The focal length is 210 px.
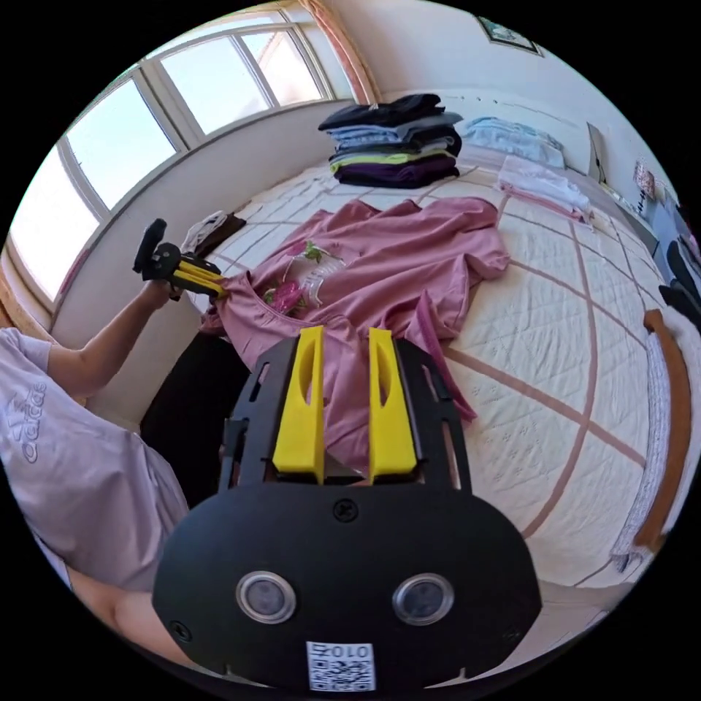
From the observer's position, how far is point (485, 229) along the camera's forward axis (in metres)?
0.264

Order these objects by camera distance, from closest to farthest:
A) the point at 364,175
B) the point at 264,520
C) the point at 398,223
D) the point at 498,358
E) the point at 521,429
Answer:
1. the point at 264,520
2. the point at 521,429
3. the point at 498,358
4. the point at 398,223
5. the point at 364,175

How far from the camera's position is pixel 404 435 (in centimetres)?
6.8

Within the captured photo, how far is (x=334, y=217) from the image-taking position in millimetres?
380

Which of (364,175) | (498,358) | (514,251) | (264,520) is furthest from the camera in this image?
(364,175)

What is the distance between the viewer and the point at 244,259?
1.525 feet

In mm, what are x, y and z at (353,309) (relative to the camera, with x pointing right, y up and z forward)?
(3, 59, 248)

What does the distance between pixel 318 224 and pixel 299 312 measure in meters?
0.268

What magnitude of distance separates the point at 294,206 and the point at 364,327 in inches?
25.15

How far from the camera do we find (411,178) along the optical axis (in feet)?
1.400

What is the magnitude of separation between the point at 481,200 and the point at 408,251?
17.6cm

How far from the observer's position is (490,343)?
0.638 ft

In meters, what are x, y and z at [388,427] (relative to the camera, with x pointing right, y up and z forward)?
(0.014, -0.025, 0.071)

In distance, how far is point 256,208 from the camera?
767 mm

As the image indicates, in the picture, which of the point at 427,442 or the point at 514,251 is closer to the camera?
the point at 427,442

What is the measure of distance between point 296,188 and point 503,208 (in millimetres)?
859

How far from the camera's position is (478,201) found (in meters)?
0.251

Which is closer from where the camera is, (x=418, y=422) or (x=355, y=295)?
(x=418, y=422)

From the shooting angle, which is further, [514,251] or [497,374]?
[514,251]

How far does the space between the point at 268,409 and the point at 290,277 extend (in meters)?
0.322

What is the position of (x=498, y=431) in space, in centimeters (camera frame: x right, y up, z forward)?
(13.8, -6.8, 15.7)

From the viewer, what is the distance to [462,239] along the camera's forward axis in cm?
27.3
